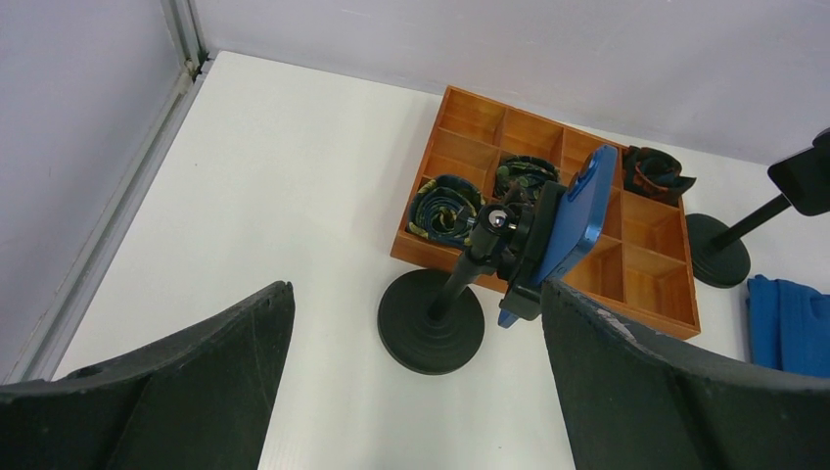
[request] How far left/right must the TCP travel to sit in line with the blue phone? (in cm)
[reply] right 8.5
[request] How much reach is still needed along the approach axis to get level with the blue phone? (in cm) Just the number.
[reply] 6.7
